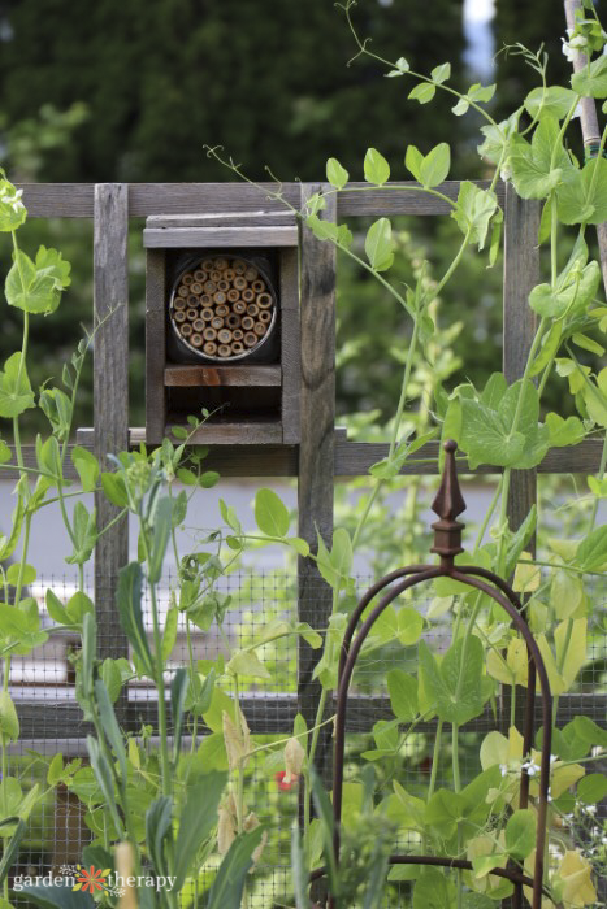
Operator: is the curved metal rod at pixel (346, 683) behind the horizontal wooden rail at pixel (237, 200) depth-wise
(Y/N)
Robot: N
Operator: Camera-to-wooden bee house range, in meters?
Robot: 1.94 metres or so.
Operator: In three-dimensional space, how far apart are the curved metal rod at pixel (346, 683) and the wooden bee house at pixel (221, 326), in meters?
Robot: 0.55 metres
